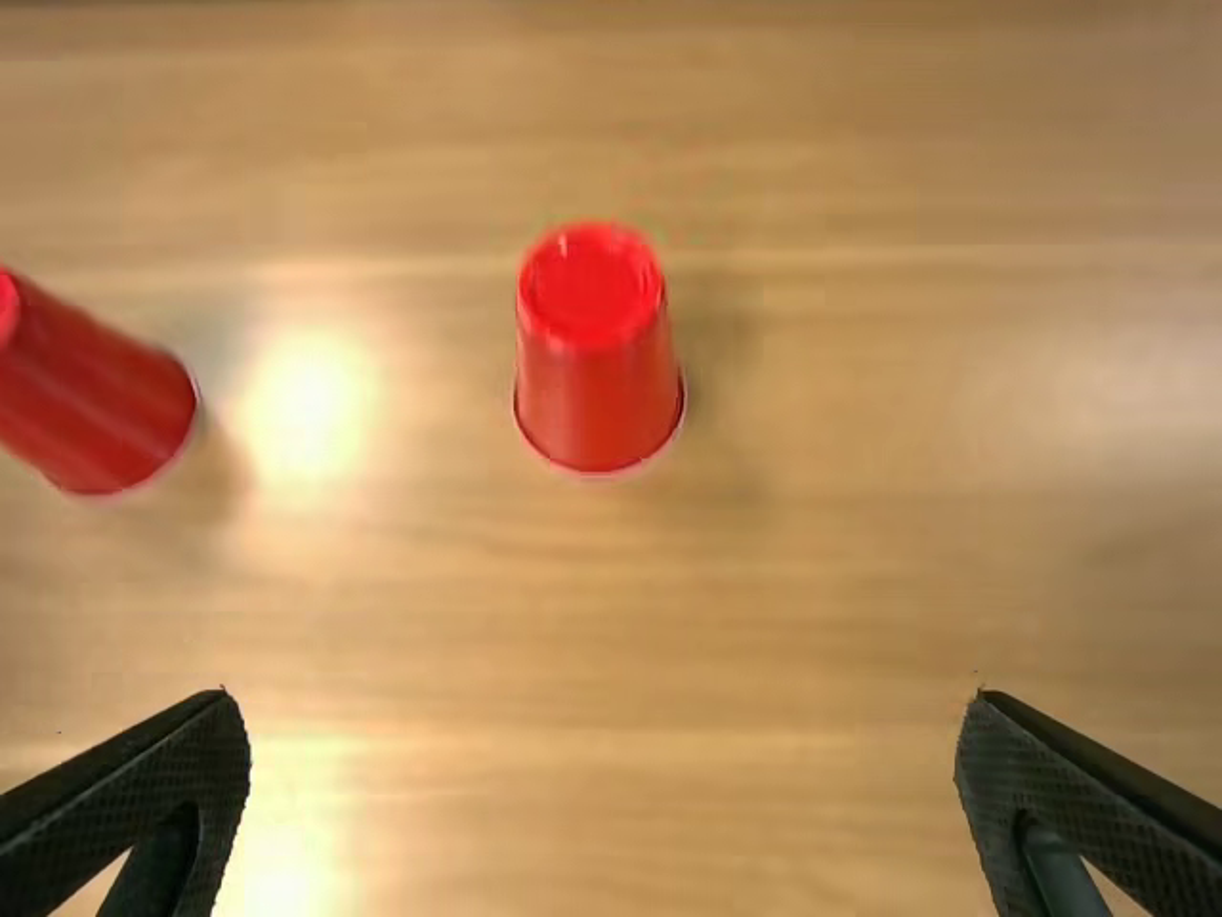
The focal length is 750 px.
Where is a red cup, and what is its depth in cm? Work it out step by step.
Location: (600, 386)
Edge pixels: (518, 348), (671, 348)
Size in the image = 671 − 518 = 153 px
Actual size ≈ 6.8 cm
Depth = focal length × actual size ÷ size in the image = 750 × 6.8 ÷ 153 = 33.3 cm
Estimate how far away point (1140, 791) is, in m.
0.065
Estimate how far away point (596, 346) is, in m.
0.300
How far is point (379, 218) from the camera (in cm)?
46.2
